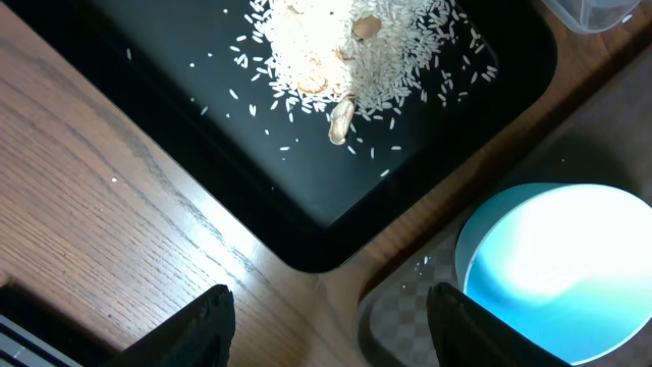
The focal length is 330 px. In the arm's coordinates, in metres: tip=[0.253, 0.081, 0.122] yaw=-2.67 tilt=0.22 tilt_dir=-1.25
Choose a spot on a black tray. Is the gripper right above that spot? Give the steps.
Black tray: at (313, 200)
Where the gripper would land: (320, 187)
Gap right in the picture ≈ -0.005 m
Gap up in the picture ≈ -0.010 m
Picture right, in the arm's axes = (cos(yaw), sin(yaw)) = (cos(-2.67), sin(-2.67)) = (-0.891, -0.454)
Picture up, in the arm's axes = (-sin(yaw), cos(yaw)) = (0.454, -0.891)
Move = gap right · picture right + gap up · picture up = -0.005 · (-0.891, -0.454) + (-0.010) · (0.454, -0.891) = (0.000, 0.011) m
New position = tip + move = (0.253, 0.081) + (0.000, 0.011) = (0.253, 0.092) m
Length of the move = √(0.000² + 0.011²) = 0.011 m
Lined up (within 0.02 m)? 0.011 < 0.02, so yes
